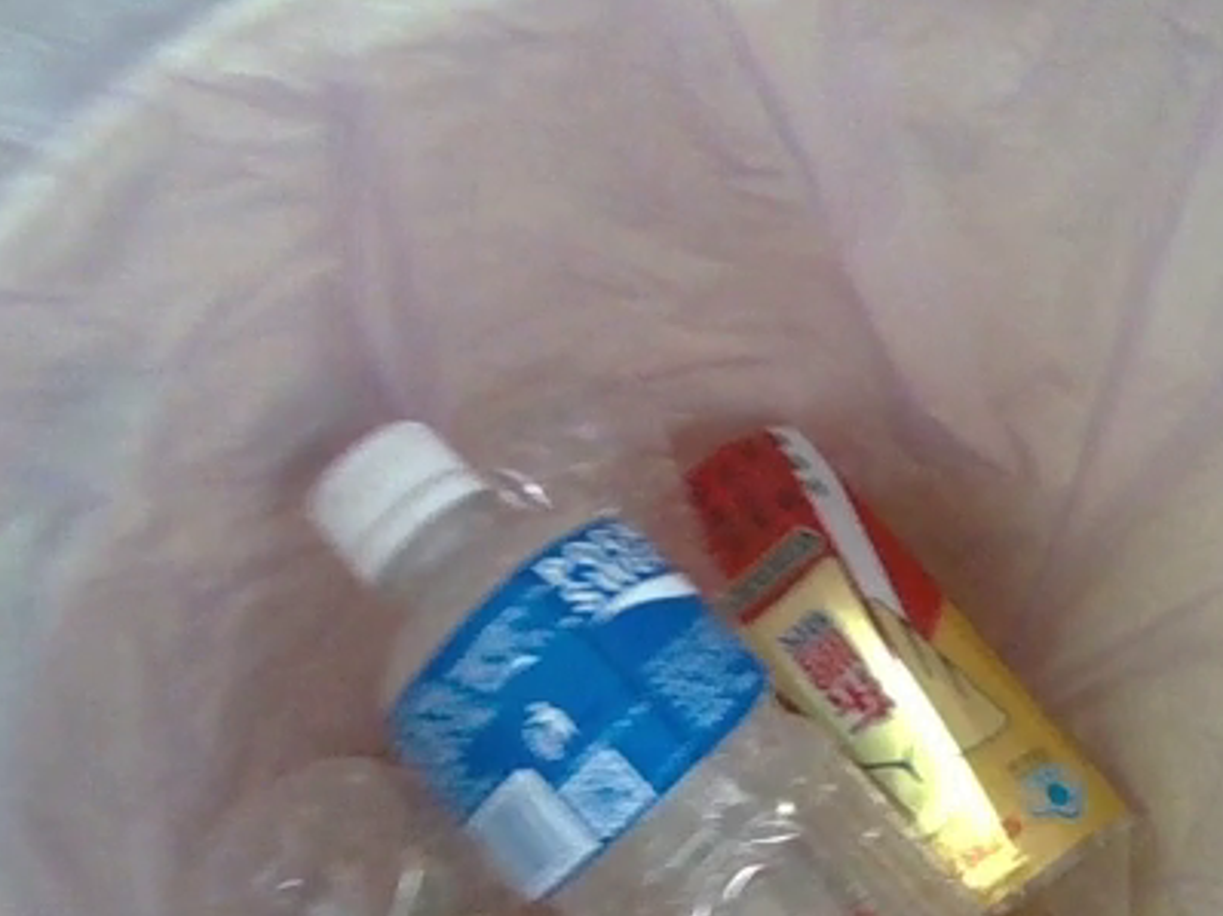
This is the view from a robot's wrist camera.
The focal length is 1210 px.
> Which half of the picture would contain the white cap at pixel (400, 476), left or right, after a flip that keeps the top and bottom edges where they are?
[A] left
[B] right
B
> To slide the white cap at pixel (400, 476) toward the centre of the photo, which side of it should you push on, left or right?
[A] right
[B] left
B
